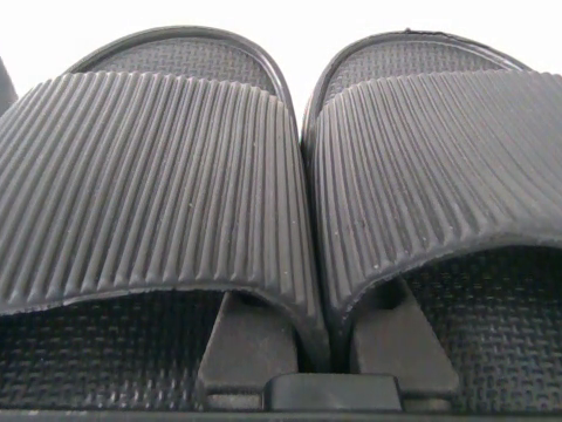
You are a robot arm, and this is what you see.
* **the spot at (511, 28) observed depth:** 31.5 cm
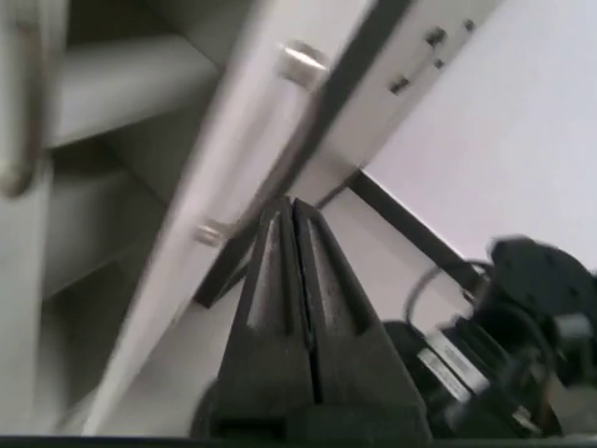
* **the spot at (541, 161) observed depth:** 104.0 cm
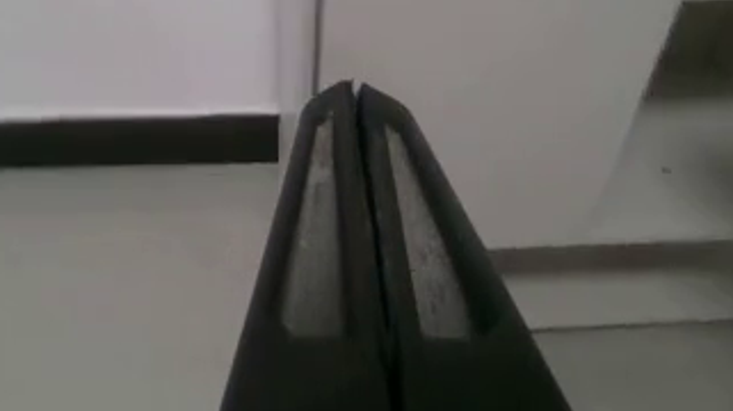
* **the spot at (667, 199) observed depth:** 69.5 cm
